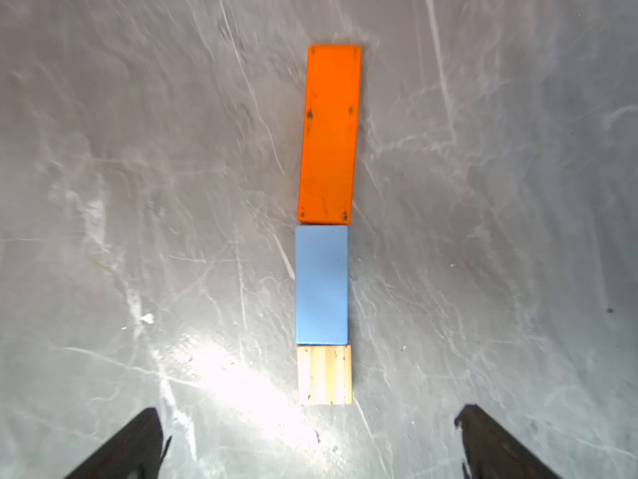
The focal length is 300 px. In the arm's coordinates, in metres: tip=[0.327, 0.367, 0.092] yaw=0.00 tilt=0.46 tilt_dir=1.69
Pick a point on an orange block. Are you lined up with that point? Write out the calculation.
Orange block: at (335, 61)
Going straight down, the gripper lands at: (321, 351)
Offset right in the picture ~ 0.006 m
Offset up in the picture ~ 0.145 m
Picture right, in the arm's axes = (cos(yaw), sin(yaw)) = (cos(0.00), sin(0.00)) = (1.000, 0.000)
Picture up, in the arm's axes = (-sin(yaw), cos(yaw)) = (0.000, 1.000)
Move = offset right * picture right + offset up * picture up = 0.006 * (1.000, 0.000) + 0.145 * (0.000, 1.000) = (0.006, 0.145) m
Target = tip + move = (0.327, 0.367) + (0.006, 0.145) = (0.333, 0.512) m
Distance to move = sqrt(0.006**2 + 0.145**2) = 0.145 m
Lined up (within 0.02 m)? 0.145 >= 0.02, so no
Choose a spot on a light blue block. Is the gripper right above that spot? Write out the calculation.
Light blue block: at (319, 240)
Going straight down, the gripper lands at: (321, 351)
Offset right in the picture ~ -0.001 m
Offset up in the picture ~ 0.056 m
Picture right, in the arm's axes = (cos(yaw), sin(yaw)) = (cos(0.00), sin(0.00)) = (1.000, 0.000)
Picture up, in the arm's axes = (-sin(yaw), cos(yaw)) = (0.000, 1.000)
Move = offset right * picture right + offset up * picture up = -0.001 * (1.000, 0.000) + 0.056 * (0.000, 1.000) = (-0.001, 0.056) m
Target = tip + move = (0.327, 0.367) + (-0.001, 0.056) = (0.326, 0.423) m
Distance to move = sqrt((-0.001)**2 + 0.056**2) = 0.056 m
Lined up (within 0.02 m)? 0.056 >= 0.02, so no
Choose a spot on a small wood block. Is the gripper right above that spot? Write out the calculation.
Small wood block: at (323, 362)
Going straight down, the gripper lands at: (321, 351)
Offset right in the picture ~ 0.001 m
Offset up in the picture ~ -0.005 m
Picture right, in the arm's axes = (cos(yaw), sin(yaw)) = (cos(0.00), sin(0.00)) = (1.000, 0.000)
Picture up, in the arm's axes = (-sin(yaw), cos(yaw)) = (0.000, 1.000)
Move = offset right * picture right + offset up * picture up = 0.001 * (1.000, 0.000) + (-0.005) * (0.000, 1.000) = (0.001, -0.005) m
Target = tip + move = (0.327, 0.367) + (0.001, -0.005) = (0.328, 0.362) m
Distance to move = sqrt(0.001**2 + (-0.005)**2) = 0.005 m
Lined up (within 0.02 m)? 0.005 < 0.02, so yes
